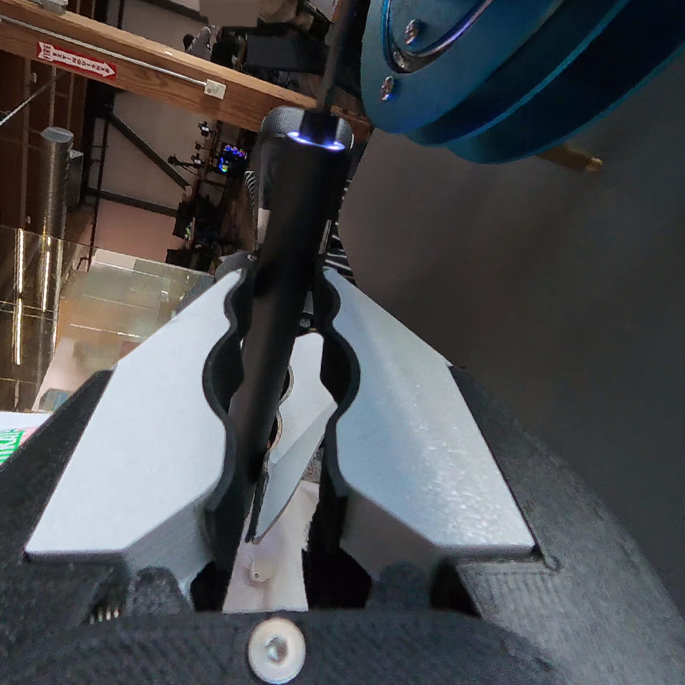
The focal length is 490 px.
Prompt: the camera and the dark grey panel @ (x=647, y=298) more than 3 in apart?
Response: Yes.

Prompt: Tell me the distance from the viewpoint to the point at (x=147, y=41). Give it in inches.
Response: 111.0 in.

Prompt: Based on this photo, what's the distance between the dark grey panel @ (x=647, y=298) and the point at (x=227, y=557)? Give it in inches.
Response: 5.6 in.

Prompt: depth of the point at (x=485, y=219) relative to the point at (x=14, y=528), how much more
Give it in inches.
Response: 5.9 in.

